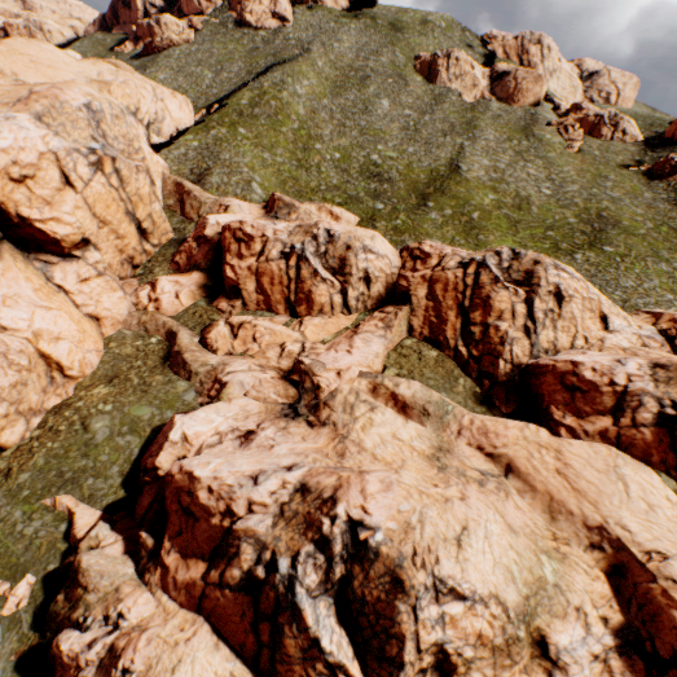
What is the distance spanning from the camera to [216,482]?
19.8 meters

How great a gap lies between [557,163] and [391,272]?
1662 inches

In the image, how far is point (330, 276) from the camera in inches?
1494

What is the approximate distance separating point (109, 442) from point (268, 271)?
19.2 meters

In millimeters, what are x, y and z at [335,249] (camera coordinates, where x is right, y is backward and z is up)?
(-300, -38492, 8342)

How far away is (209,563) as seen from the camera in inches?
738

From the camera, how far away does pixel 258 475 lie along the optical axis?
66.9ft

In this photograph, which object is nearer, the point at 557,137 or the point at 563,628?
the point at 563,628

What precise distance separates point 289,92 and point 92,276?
49909 mm

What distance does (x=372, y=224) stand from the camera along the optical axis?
51.3m

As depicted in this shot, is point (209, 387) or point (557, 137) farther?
point (557, 137)

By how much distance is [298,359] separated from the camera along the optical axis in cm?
3064

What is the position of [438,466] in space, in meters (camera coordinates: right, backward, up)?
(5.66, -24.04, -7.31)

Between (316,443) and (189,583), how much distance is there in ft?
31.6

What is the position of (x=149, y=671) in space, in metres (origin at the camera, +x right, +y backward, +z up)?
(-7.34, -15.88, -12.86)

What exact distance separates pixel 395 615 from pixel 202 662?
7.95 meters

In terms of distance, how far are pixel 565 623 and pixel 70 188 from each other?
142ft

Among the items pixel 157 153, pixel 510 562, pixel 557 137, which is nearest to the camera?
pixel 510 562

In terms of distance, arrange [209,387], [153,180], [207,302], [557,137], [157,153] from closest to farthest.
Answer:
[209,387], [207,302], [153,180], [157,153], [557,137]

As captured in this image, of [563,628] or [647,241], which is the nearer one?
[563,628]

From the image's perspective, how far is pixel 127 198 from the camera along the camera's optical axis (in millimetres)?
38746

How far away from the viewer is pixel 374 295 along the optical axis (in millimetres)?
39610

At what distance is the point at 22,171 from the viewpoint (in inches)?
1184
